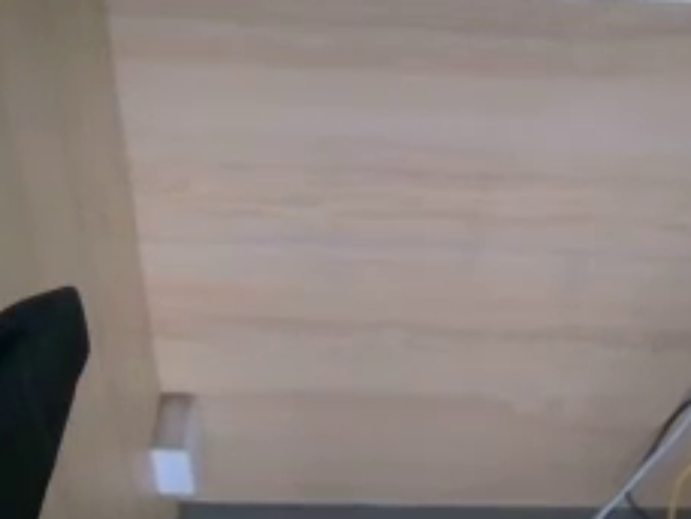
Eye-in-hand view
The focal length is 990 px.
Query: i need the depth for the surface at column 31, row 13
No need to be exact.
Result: 66 cm
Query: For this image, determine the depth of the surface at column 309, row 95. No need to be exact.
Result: 89 cm
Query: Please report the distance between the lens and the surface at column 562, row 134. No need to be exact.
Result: 91 cm
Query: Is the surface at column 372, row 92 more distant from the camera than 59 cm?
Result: Yes
